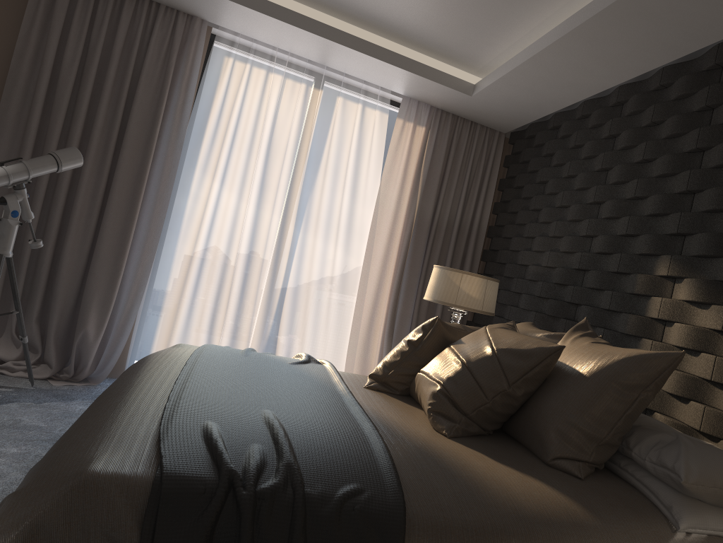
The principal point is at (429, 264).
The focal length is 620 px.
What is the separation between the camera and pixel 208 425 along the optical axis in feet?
5.29

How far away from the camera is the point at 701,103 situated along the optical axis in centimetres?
287

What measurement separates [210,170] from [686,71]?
10.0 feet

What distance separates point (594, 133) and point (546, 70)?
50 cm

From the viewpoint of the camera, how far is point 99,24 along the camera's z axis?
3944mm

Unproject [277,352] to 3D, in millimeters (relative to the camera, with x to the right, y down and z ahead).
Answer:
(-1143, 651, 4645)

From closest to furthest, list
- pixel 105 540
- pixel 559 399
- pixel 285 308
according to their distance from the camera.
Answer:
pixel 105 540 < pixel 559 399 < pixel 285 308

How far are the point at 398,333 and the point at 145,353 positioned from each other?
182 centimetres

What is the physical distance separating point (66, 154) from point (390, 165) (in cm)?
222

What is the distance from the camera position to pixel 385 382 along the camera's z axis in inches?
105

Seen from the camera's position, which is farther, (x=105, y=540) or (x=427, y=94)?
(x=427, y=94)

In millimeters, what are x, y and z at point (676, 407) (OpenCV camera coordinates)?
(1037, 599, 2618)

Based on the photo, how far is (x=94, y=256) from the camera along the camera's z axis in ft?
12.9

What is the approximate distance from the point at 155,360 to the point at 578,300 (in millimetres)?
2206

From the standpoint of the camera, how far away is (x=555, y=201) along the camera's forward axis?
4.14m

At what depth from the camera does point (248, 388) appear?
6.82 ft

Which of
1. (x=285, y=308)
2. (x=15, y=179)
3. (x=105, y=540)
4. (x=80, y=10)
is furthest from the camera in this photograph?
(x=285, y=308)

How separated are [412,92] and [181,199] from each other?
1850 millimetres

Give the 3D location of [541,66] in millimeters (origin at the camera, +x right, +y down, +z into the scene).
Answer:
(654, -1162, 3641)

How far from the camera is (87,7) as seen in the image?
3920mm

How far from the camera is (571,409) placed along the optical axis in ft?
6.81

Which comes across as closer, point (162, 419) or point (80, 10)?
point (162, 419)
